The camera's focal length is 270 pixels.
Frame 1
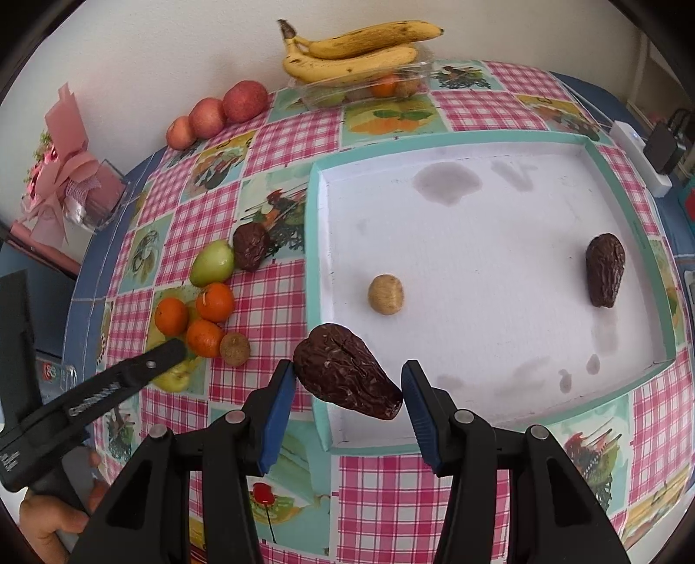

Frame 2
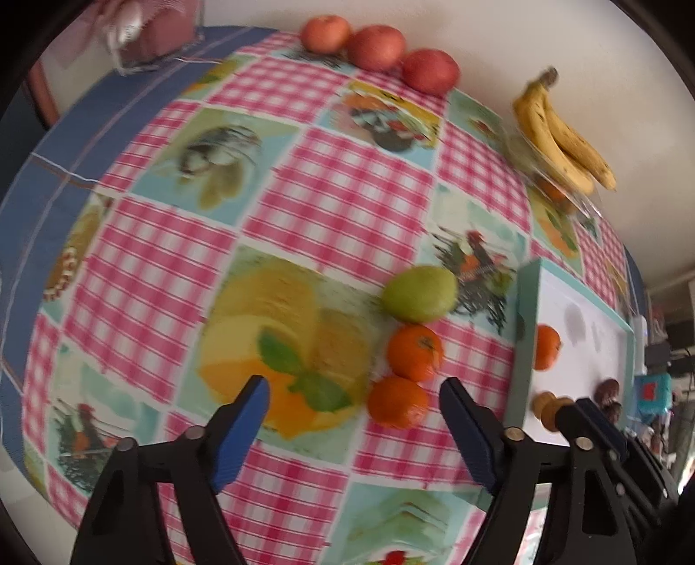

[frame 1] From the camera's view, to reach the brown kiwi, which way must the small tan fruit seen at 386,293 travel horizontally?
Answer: left
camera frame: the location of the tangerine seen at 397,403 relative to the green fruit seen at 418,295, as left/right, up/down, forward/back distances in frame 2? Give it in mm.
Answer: 15 mm left, 59 mm down and 16 mm back
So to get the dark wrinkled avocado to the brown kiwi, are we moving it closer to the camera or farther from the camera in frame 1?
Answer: farther
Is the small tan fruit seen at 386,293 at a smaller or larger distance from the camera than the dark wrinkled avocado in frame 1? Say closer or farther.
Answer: farther
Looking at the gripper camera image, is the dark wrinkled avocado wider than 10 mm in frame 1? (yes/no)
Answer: yes
